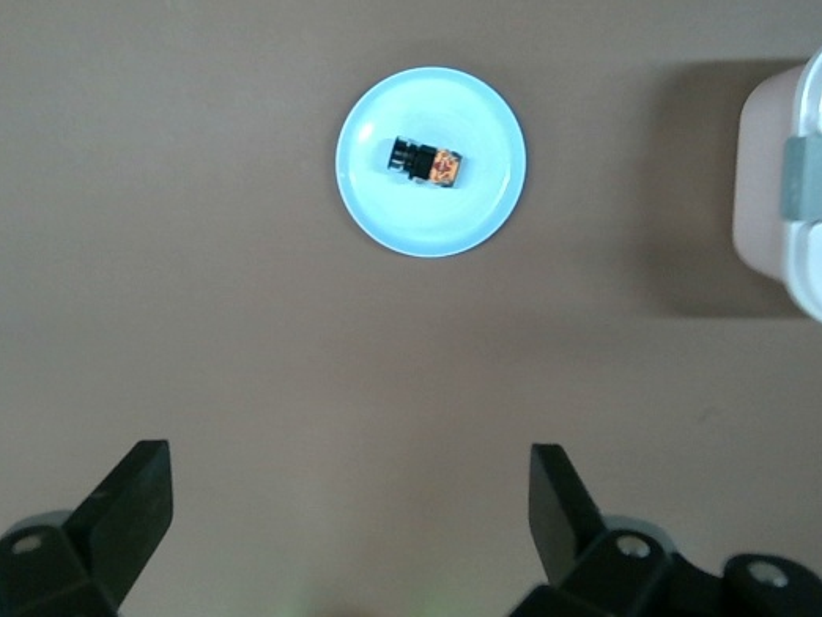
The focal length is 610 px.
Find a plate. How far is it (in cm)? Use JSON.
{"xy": [435, 106], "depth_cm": 60.3}
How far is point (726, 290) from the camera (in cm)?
62.3
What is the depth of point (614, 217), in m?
0.62
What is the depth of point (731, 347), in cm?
63.1
